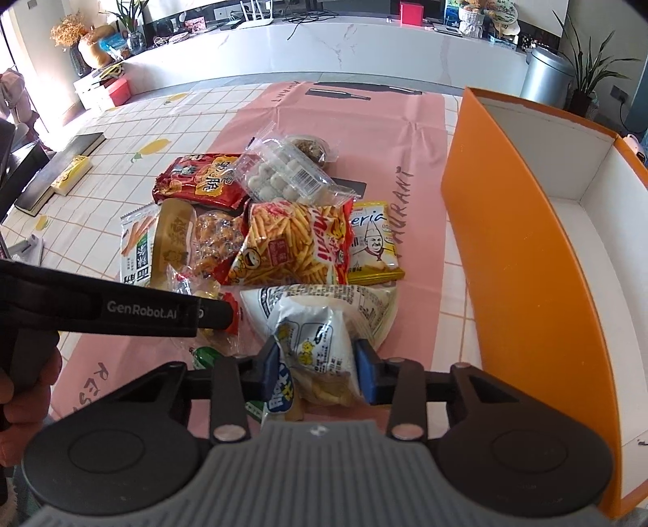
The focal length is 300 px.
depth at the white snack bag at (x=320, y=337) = 13.3cm
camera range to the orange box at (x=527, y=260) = 14.3cm
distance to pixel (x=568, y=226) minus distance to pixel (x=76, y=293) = 18.0cm
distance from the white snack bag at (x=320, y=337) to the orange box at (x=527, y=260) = 12.2cm
